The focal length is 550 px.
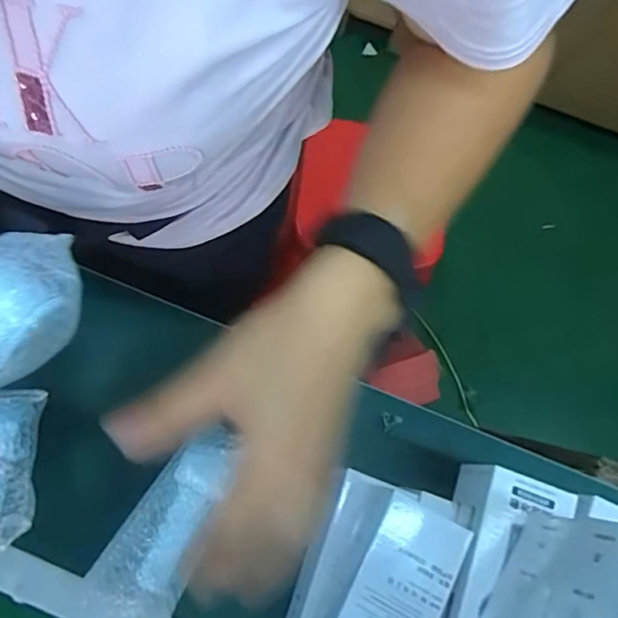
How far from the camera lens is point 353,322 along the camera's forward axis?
0.28 m

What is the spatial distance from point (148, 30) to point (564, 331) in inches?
58.92

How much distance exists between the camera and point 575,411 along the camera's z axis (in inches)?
56.52

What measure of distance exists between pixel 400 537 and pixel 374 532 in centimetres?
2.1

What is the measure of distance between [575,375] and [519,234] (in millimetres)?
381

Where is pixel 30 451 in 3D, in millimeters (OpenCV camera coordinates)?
(-276, 141, 506)

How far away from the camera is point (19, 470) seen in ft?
1.62

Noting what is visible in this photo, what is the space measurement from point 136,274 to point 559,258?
129.6 cm

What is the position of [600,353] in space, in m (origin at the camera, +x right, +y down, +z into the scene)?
(0.709, 0.113, 1.507)

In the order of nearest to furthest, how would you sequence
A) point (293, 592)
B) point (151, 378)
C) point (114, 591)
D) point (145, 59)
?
point (145, 59) < point (114, 591) < point (293, 592) < point (151, 378)

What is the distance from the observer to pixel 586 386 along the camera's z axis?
4.819ft

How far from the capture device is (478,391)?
141.7 cm

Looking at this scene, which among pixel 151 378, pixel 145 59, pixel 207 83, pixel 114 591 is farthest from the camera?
pixel 151 378

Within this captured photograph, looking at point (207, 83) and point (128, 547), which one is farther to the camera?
point (128, 547)

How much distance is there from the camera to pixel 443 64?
1.042 ft

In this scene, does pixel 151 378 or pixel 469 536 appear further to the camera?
pixel 151 378

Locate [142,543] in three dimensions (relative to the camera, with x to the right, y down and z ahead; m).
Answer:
(-0.156, 0.217, 0.489)

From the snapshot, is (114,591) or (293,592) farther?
(293,592)

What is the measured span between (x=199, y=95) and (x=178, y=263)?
39.4cm

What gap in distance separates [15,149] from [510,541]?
0.46 m

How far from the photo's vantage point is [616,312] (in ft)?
5.07

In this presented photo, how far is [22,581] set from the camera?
1.702 feet

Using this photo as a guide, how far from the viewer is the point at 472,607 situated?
17.98 inches
